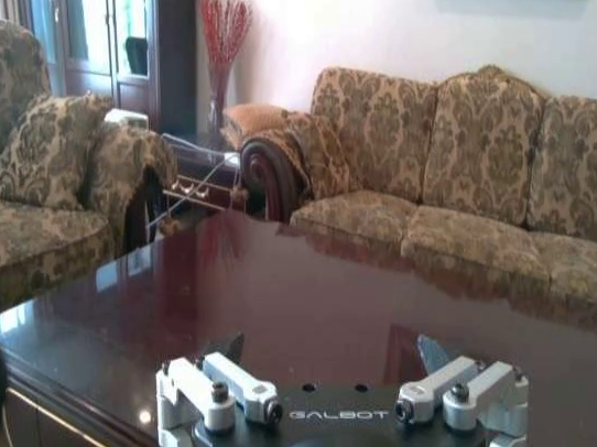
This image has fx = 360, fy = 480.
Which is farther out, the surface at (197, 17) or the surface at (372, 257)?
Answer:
The surface at (197, 17).
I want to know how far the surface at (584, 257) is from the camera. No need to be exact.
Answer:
Approx. 1.5 m.
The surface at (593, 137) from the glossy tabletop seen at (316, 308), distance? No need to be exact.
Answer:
Approx. 1.7 m.
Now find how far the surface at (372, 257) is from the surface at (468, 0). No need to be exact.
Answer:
Approx. 1.6 m.
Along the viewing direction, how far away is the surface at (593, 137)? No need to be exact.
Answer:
Approx. 1.7 m.
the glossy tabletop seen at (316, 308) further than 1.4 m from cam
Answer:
Nope.
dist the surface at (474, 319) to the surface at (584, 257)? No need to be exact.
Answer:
Approx. 1.0 m.
